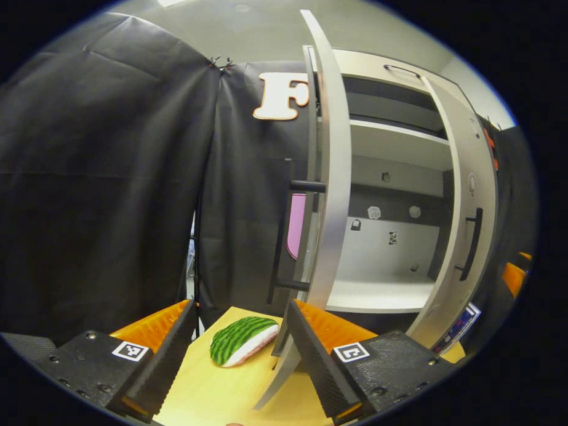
Q1. Measure how much further back point (202, 295) is relative to point (160, 148). Measure in mm. No need to be exact. Number only.
A1. 255

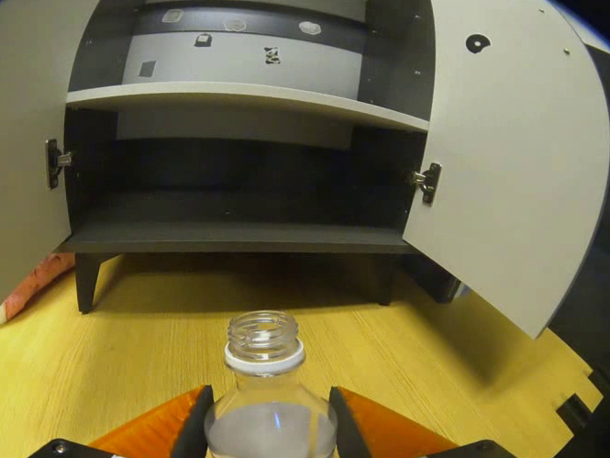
Q2. Measure how much further back point (302, 332) is relative to the bottle near (272, 450). Measure in mm. No need to be exact. Number only.
A2. 253

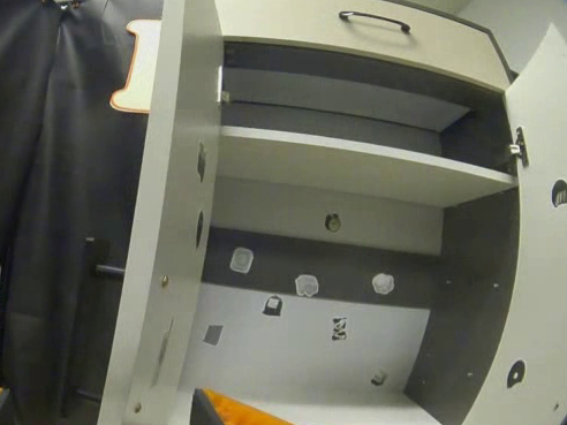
Q3. Measure how much further back the grey cabinet near (346, 161) is relative to point (149, 331). Measure in mm. No need to be exact. Number only.
A3. 368

